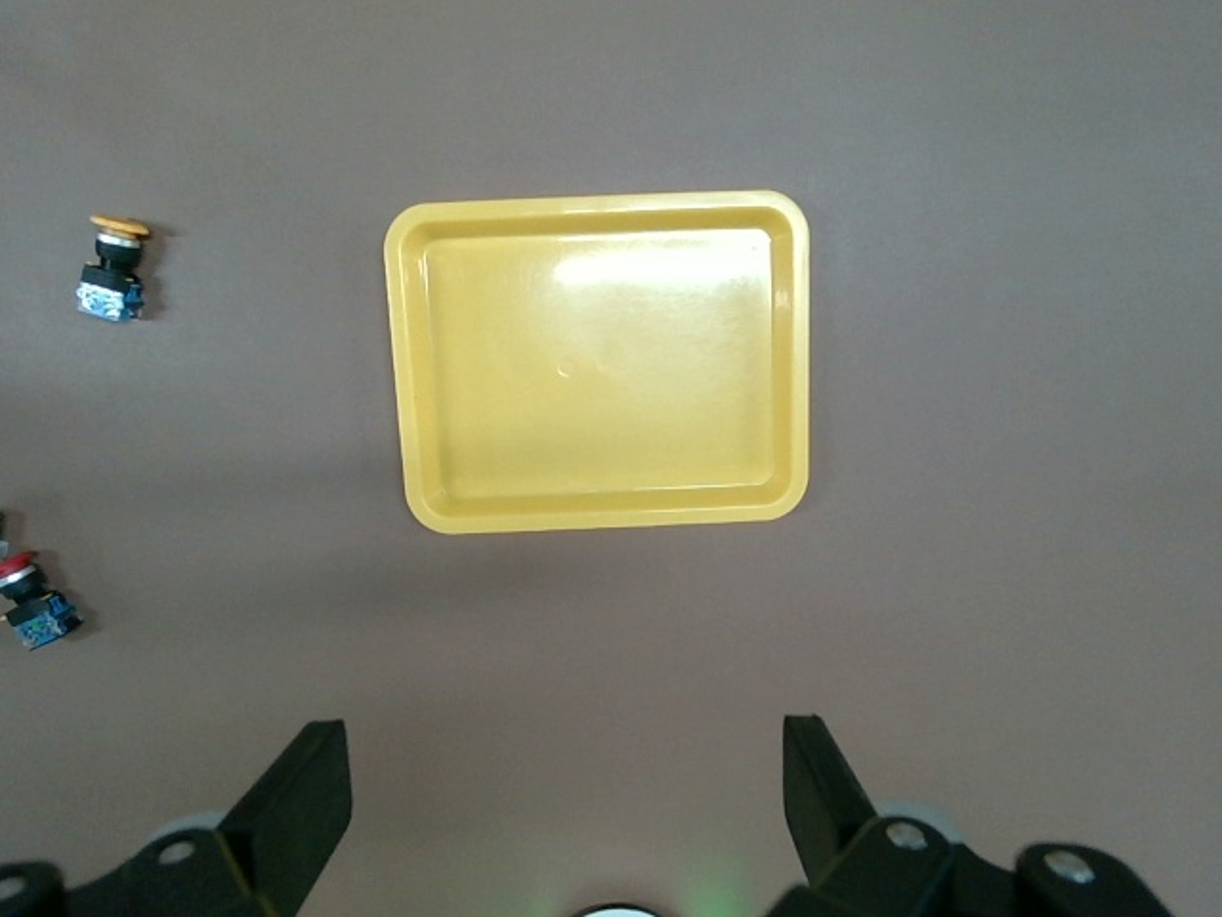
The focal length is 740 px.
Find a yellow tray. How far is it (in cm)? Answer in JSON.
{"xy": [600, 363], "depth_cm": 61.8}
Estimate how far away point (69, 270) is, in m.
0.603
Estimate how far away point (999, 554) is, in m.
0.648
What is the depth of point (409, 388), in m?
0.598
